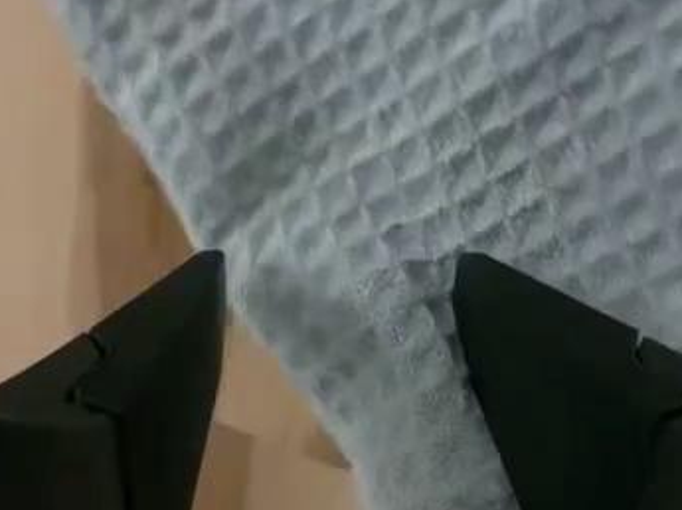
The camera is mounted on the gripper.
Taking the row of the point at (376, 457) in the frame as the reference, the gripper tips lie above it.
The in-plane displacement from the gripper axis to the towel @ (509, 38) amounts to 28 millimetres right and 41 millimetres up.
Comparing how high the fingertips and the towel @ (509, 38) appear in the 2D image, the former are lower.
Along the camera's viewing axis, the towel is 108 millimetres out.
